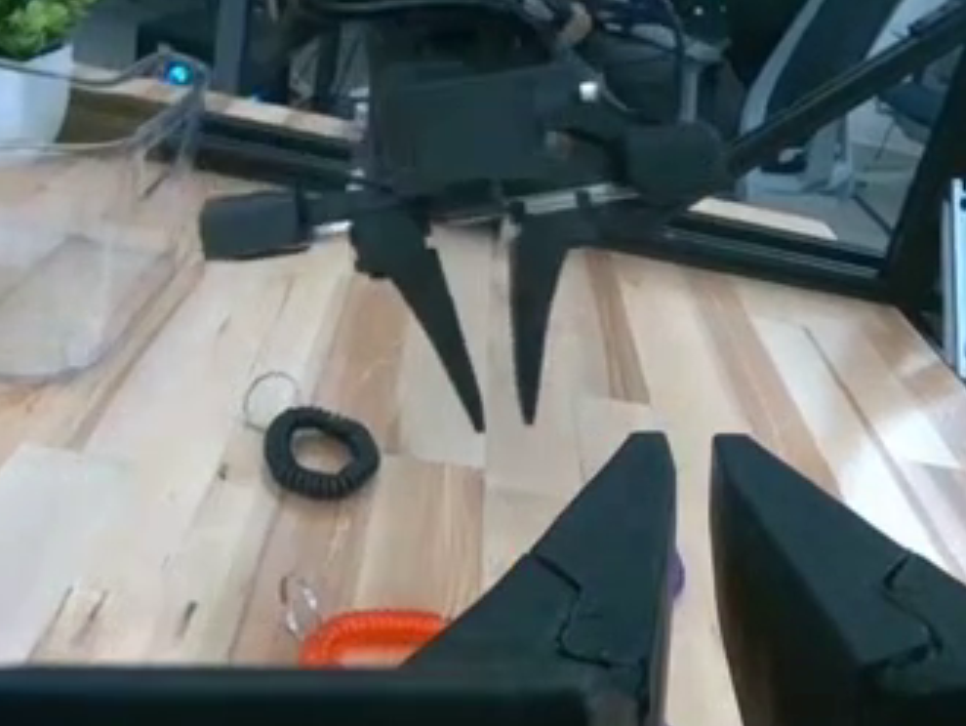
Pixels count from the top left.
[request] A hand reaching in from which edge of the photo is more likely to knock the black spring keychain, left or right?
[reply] left
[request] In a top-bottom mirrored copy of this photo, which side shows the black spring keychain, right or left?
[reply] left
